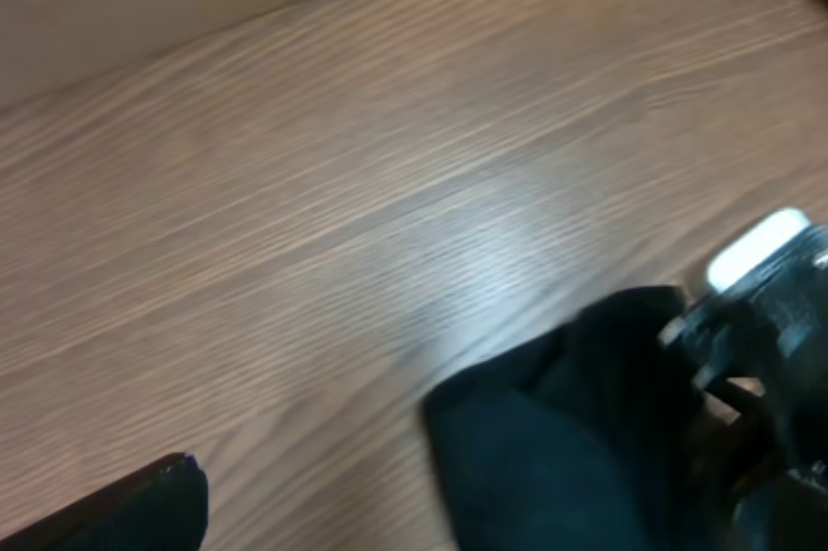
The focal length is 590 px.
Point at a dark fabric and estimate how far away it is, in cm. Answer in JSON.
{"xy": [557, 420], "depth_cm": 36.1}
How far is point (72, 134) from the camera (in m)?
0.387
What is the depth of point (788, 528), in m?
0.090
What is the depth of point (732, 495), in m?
0.208
